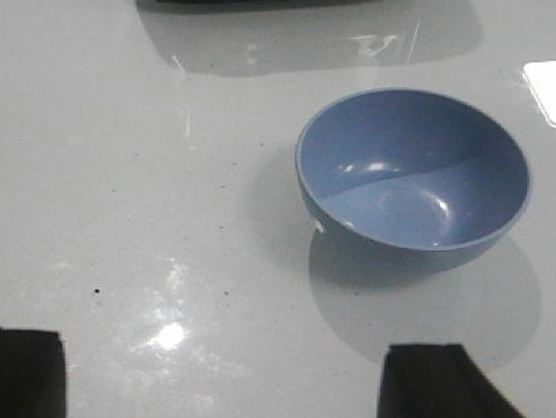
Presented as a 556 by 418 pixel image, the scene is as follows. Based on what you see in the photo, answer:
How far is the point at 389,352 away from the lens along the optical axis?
10.7 cm

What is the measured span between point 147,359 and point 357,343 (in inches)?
4.65

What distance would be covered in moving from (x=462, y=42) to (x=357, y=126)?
0.597ft

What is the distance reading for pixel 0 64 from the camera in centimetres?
54.7

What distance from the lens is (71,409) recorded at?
0.350 metres

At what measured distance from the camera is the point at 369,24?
0.595m

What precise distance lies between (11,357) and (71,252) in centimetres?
33.3

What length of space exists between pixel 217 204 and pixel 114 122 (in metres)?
0.115

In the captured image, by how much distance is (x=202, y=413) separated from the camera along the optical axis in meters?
0.352

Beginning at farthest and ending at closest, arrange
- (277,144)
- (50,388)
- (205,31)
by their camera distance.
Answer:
1. (205,31)
2. (277,144)
3. (50,388)

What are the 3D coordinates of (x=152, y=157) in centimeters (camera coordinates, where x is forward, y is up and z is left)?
(48.0, 3.7, 8.9)

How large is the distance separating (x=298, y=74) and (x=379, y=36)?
0.086 metres

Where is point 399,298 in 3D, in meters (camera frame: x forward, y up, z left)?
(0.407, -0.053, -0.071)

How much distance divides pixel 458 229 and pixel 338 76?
0.577 ft

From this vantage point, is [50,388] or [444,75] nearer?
[50,388]

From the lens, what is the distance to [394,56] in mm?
566

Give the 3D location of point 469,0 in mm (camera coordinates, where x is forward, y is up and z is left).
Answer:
(621, 184, -168)

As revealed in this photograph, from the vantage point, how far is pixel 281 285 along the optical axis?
409 millimetres

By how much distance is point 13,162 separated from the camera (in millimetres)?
472

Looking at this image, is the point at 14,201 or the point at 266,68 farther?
the point at 266,68

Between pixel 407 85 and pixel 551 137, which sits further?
pixel 407 85

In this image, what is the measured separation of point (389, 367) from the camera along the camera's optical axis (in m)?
0.106

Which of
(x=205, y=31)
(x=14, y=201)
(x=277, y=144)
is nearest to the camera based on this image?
(x=14, y=201)
